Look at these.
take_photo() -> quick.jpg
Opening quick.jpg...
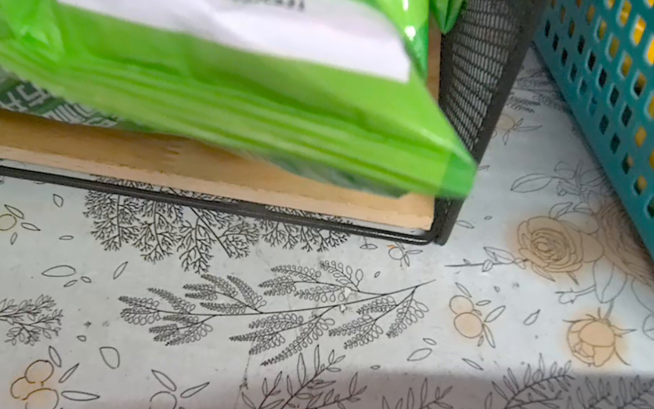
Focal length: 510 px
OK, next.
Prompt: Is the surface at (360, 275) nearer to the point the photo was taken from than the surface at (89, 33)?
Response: no

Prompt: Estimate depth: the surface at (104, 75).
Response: 8.5 cm

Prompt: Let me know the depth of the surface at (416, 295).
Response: 18.3 cm

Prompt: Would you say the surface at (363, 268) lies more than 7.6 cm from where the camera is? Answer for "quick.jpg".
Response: yes

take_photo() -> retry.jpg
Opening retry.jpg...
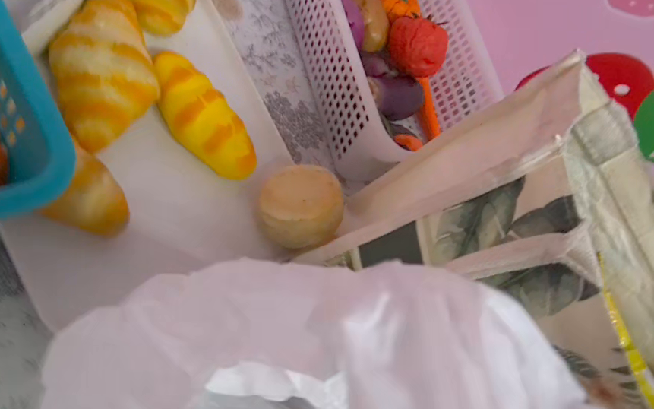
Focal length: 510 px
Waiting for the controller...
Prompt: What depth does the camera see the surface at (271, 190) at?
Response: 45.8 cm

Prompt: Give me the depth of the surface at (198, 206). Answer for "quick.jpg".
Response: 19.9 cm

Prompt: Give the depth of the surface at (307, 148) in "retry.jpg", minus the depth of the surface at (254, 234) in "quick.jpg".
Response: 37.1 cm

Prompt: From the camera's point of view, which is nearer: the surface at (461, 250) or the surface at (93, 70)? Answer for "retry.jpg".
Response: the surface at (461, 250)

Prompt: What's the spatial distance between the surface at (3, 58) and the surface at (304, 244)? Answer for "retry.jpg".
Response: 25.0 cm

